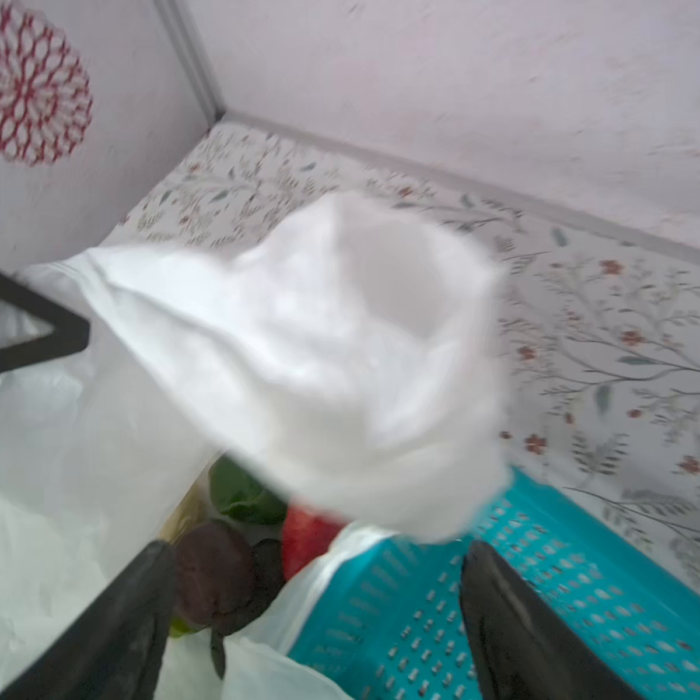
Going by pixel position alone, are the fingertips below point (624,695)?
no
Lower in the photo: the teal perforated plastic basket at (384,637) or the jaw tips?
the teal perforated plastic basket at (384,637)
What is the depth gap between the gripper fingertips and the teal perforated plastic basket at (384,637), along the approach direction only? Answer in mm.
105
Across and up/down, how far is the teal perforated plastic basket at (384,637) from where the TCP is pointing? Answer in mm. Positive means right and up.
(50, -229)
